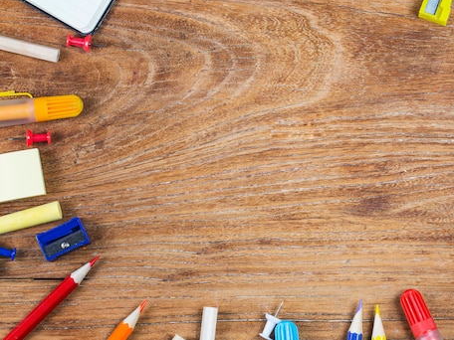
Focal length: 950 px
Quick one: is the blue pencil sharpener at 63,239 under 3 centimeters wide?
=> yes
How wide do my fingers need to spread to hold the yellow highlighter cap at 57,107, in cm?
=> 1.2
what length is the red push pin at 35,138
(in cm)
=> 2.3
